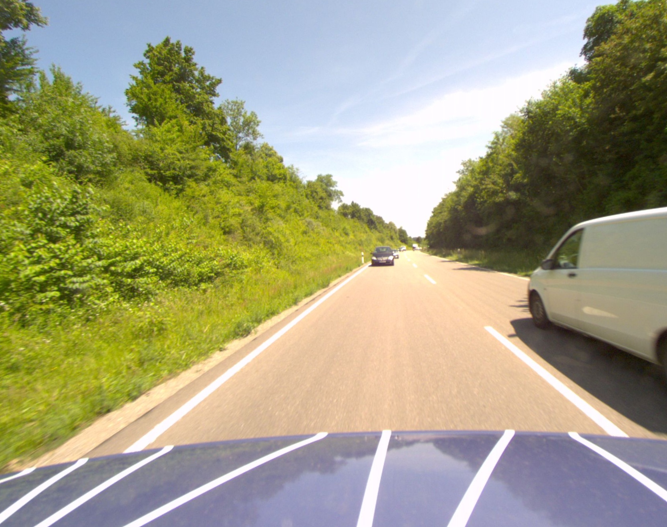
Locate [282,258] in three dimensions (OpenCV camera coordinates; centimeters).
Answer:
(-323, -39, 2555)

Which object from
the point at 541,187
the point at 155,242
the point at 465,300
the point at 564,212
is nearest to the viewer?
the point at 465,300

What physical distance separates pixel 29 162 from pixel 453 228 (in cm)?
5642

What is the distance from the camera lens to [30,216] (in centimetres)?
1072

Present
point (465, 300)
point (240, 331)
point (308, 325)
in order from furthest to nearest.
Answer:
point (465, 300) → point (308, 325) → point (240, 331)

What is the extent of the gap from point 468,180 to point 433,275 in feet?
123

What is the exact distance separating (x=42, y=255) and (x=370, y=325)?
302 inches

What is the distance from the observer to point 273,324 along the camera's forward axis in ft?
29.2

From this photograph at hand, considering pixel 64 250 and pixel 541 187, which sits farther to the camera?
pixel 541 187

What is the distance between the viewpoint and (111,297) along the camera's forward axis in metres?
10.5

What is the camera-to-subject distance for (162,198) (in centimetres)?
2368

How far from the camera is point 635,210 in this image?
1412cm

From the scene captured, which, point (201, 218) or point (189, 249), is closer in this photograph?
point (189, 249)

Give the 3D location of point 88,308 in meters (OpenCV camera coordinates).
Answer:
(-5.84, 1.09, 9.97)

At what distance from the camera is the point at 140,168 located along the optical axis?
2527 cm

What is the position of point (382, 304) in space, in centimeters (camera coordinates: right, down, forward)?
(145, 117, 1022)

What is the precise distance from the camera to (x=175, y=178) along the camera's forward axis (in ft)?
85.3

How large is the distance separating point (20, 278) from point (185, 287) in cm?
588

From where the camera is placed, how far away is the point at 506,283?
13353 millimetres

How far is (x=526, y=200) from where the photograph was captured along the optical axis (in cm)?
2448

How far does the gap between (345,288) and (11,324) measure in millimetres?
9660

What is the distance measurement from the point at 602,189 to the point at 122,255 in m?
19.5

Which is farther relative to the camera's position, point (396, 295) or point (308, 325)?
point (396, 295)
